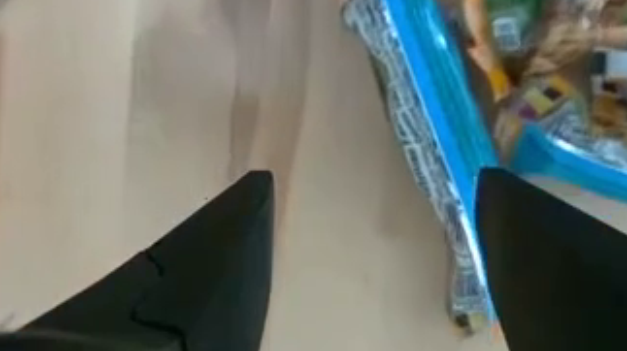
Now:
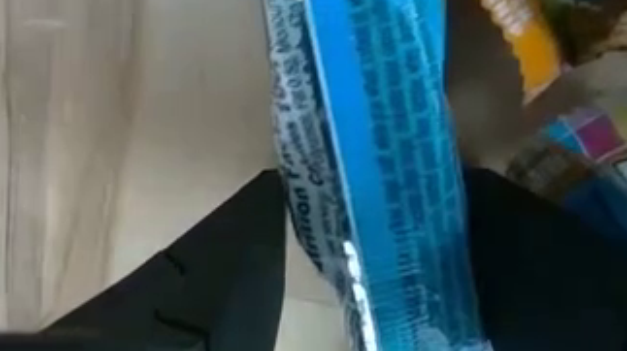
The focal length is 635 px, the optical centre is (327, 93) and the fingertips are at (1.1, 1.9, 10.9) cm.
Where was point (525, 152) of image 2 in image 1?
[497, 128]
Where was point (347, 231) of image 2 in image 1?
[439, 159]
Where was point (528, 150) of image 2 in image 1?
[499, 126]
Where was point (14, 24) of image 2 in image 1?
[240, 84]
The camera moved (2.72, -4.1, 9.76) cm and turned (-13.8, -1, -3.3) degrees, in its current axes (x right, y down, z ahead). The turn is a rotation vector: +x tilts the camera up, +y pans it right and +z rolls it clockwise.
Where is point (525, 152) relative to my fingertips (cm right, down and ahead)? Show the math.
Match in image 1: (497, 128)
Lens distortion: small
With the camera's turn undone = (497, 128) rotated by (13.8, 1, 3.3) degrees = (514, -16)
Shift in y = -16 - 152 = -168 px
Pixels from centre = -16 - 93 = -109 px
Depth = (focal length * move down - pixels from centre * move ahead) / shift = (635 * (-4.1) - (-109) * 9.76) / (-168) = (-2603.5 - (-1063.84)) / (-168) = -1539.66 / (-168) = 9.2 cm
Right of the camera = (x - centre x) * depth / focal length = (525 - 327) * 9.2 / 635 = 2.9 cm
Down from the camera = (y - centre y) * depth / focal length = (152 - 93) * 9.2 / 635 = 0.9 cm
From the fingertips = (right, down, depth) - fingertips = (2.9, 0.9, 9.2) - (1.1, 1.9, 10.9) = (1.8, -1.0, -1.7) cm
Is that point where the fingertips would close? maybe
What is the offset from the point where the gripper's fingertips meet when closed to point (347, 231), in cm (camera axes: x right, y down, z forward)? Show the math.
Match in image 1: (439, 159)
Lens distortion: small
With the camera's turn undone = (439, 159) rotated by (13.8, 1, 3.3) degrees = (451, 12)
Shift in y = 12 - 231 = -219 px
Pixels from centre = 12 - 93 = -81 px
Depth = (focal length * move down - pixels from centre * move ahead) / shift = (635 * (-4.1) - (-81) * 9.76) / (-219) = (-2603.5 - (-790.56)) / (-219) = -1812.94 / (-219) = 8.3 cm
Right of the camera = (x - centre x) * depth / focal length = (347 - 327) * 8.3 / 635 = 0.3 cm
Down from the camera = (y - centre y) * depth / focal length = (231 - 93) * 8.3 / 635 = 1.8 cm
From the fingertips = (right, down, depth) - fingertips = (0.3, 1.8, 8.3) - (1.1, 1.9, 10.9) = (-0.8, -0.1, -2.6) cm
Is that point where the fingertips would close? yes
